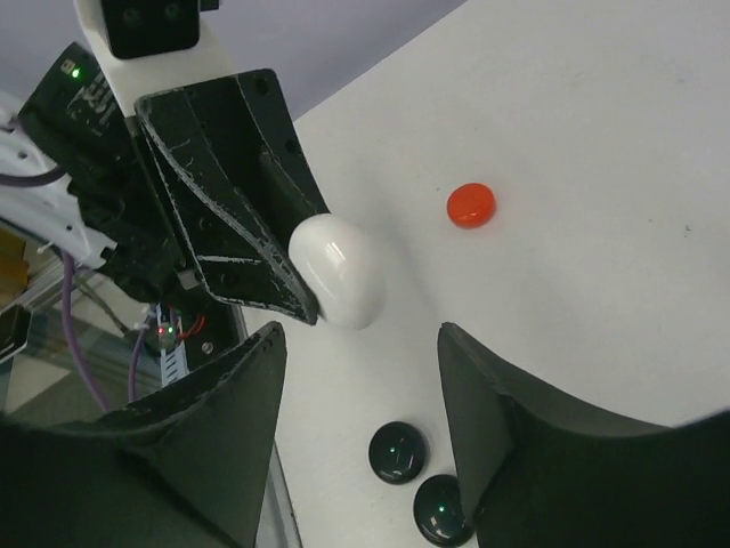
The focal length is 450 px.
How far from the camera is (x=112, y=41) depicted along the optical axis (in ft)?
0.62

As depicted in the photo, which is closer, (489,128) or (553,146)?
(553,146)

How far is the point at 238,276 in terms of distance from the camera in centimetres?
21.7

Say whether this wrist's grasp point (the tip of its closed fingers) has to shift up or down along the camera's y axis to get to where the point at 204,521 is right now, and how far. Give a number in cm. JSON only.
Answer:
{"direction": "down", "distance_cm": 2.3}

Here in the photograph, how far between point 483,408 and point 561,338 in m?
0.30

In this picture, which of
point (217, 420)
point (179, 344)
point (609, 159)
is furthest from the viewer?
point (179, 344)

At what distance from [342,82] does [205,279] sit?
64.9cm

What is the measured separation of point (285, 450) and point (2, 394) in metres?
0.57

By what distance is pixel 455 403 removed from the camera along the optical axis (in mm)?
119

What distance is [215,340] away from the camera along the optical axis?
524 mm

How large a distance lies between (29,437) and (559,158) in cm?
49.0

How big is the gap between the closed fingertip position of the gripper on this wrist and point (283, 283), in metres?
0.05

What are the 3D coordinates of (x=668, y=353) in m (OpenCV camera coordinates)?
(0.224, 0.056, 0.325)

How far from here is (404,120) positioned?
22.97 inches

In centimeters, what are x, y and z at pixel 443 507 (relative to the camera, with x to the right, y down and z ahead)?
(5.5, 16.7, 32.0)

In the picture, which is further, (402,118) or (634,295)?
(402,118)

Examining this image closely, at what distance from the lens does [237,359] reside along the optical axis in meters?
0.11

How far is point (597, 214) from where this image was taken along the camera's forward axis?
404 mm

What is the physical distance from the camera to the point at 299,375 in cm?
45.6

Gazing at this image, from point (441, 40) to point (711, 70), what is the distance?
33.9 centimetres

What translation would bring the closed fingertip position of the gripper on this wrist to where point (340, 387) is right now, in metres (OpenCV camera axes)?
(-0.024, 0.089, 0.278)

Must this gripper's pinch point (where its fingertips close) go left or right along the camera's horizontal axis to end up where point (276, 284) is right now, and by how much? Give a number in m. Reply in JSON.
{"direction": "left", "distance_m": 0.037}

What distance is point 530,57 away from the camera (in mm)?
541

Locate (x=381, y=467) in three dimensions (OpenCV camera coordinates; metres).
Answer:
(0.012, 0.152, 0.355)

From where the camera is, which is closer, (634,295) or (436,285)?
(634,295)

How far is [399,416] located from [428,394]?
0.104 feet

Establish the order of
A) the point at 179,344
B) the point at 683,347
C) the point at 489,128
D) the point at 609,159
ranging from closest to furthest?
1. the point at 683,347
2. the point at 609,159
3. the point at 489,128
4. the point at 179,344
